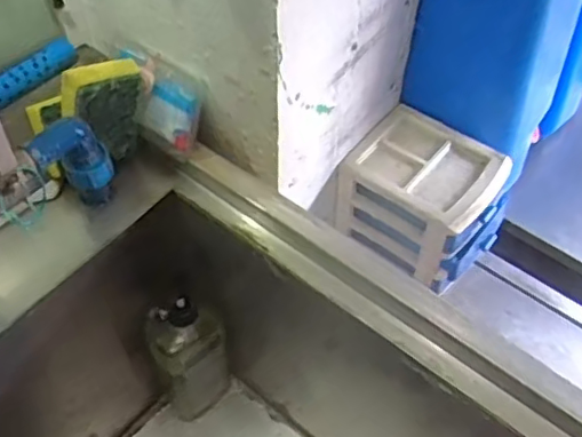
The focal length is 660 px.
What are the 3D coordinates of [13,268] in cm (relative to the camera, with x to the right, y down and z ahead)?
(-26.8, 4.8, 63.1)

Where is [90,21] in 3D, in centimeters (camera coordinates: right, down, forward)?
(-21.8, -21.5, 71.4)

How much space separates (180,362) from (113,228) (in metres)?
0.21

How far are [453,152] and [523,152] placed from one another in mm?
159

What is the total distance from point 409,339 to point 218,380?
438 millimetres

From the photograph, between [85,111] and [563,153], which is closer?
[85,111]

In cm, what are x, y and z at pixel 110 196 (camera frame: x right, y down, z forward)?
(-18.7, -2.3, 68.0)

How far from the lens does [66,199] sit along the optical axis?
69.3 centimetres

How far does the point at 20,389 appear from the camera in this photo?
893 mm

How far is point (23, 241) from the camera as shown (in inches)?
25.12

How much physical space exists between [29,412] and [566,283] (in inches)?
31.01

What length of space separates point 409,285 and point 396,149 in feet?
0.91

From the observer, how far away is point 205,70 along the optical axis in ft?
2.08

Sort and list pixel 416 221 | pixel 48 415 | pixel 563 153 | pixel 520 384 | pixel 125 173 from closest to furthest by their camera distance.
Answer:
pixel 520 384 → pixel 125 173 → pixel 416 221 → pixel 48 415 → pixel 563 153

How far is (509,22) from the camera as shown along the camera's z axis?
0.76 metres

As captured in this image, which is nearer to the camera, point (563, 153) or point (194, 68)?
point (194, 68)

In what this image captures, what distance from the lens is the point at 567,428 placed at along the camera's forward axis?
1.753 feet

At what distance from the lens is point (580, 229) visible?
954 mm

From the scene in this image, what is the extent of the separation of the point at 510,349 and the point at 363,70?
0.34 metres

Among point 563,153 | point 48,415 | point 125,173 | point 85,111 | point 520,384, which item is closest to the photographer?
point 520,384

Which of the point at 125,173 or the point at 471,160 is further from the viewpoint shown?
the point at 471,160

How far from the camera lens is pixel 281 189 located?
711 millimetres

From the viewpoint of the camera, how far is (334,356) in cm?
100.3
